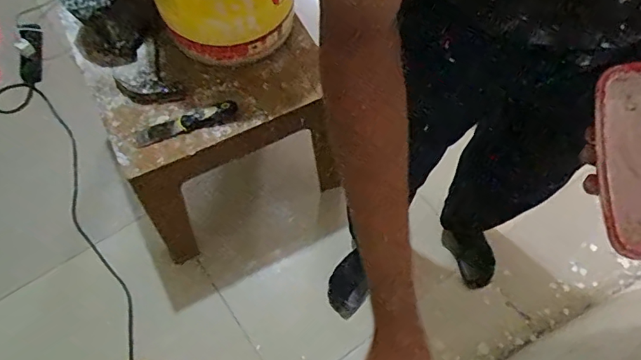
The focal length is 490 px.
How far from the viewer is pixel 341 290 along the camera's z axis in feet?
4.175

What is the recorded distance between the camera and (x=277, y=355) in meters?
1.200

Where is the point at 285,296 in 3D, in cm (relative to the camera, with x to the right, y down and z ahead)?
(-8.7, 29.5, 124.5)

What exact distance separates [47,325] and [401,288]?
3.464ft

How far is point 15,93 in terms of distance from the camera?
1.340 metres

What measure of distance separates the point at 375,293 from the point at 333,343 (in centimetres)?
83.6

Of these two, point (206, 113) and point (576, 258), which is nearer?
point (206, 113)

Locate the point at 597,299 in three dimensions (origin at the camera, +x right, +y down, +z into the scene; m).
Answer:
(0.740, 0.320, 1.321)

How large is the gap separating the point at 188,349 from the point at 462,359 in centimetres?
67.8

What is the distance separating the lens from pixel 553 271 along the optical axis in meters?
1.329

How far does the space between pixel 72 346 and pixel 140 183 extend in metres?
0.587

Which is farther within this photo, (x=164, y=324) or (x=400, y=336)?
(x=164, y=324)

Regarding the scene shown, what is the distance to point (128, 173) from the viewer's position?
2.840ft

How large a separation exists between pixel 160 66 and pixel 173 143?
0.174 metres

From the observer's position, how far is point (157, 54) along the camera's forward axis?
98.6 centimetres

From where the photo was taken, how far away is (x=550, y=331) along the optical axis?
1.282m

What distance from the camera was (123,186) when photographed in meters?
1.297

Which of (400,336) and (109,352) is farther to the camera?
(109,352)

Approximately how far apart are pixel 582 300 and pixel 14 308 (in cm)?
142.7

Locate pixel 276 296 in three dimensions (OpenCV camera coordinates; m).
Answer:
(-0.111, 0.292, 1.240)

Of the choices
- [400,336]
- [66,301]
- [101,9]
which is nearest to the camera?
[400,336]

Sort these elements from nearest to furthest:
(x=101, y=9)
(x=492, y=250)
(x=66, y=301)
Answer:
(x=101, y=9)
(x=66, y=301)
(x=492, y=250)

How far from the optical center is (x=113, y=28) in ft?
3.027
